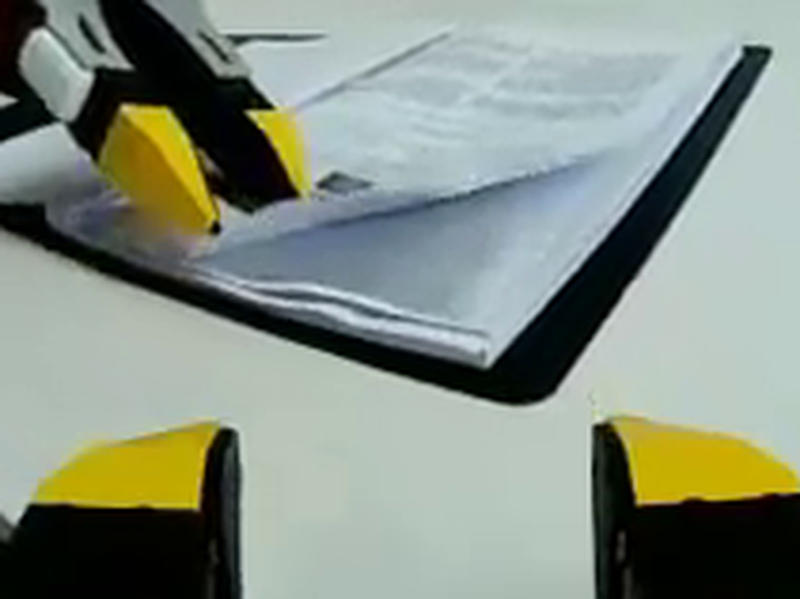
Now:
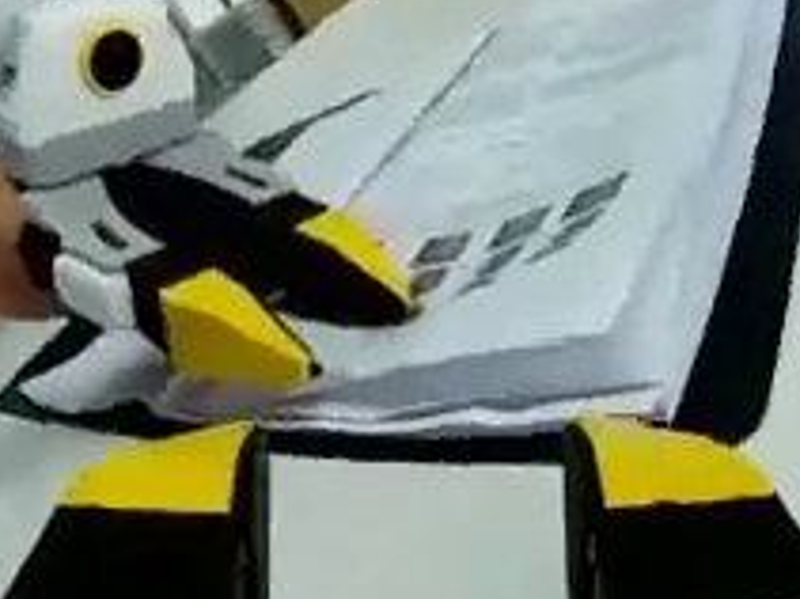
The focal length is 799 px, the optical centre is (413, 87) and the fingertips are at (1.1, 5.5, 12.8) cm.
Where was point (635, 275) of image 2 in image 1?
[498, 258]
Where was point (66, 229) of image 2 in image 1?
[54, 9]
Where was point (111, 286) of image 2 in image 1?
[79, 79]
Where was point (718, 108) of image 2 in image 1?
[615, 165]
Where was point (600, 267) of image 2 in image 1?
[479, 239]
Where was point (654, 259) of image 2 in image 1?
[517, 252]
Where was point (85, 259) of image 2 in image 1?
[63, 43]
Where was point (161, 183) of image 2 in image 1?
[143, 15]
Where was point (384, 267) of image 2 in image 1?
[300, 177]
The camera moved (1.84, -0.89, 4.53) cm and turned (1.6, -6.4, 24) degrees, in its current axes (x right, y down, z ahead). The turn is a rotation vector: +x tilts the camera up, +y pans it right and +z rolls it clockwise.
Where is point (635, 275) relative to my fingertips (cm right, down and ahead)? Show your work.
Same point in image 1: (498, 258)
Lens distortion: too large to triangulate
Estimated depth ≈ 17.2 cm
Right of the camera ≈ 5.0 cm
Down from the camera ≈ 4.3 cm
From the fingertips = (right, down, depth) − fingertips = (5.0, 4.3, 17.2) − (1.1, 5.5, 12.8) = (3.9, -1.2, 4.4) cm
Would closing now pinch that exact spot? no
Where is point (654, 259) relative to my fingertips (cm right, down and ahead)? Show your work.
Same point in image 1: (517, 252)
Lens distortion: too large to triangulate
Estimated depth ≈ 17.5 cm
Right of the camera ≈ 5.5 cm
Down from the camera ≈ 4.0 cm
From the fingertips = (right, down, depth) − fingertips = (5.5, 4.0, 17.5) − (1.1, 5.5, 12.8) = (4.4, -1.5, 4.7) cm
Would closing now pinch that exact spot? no
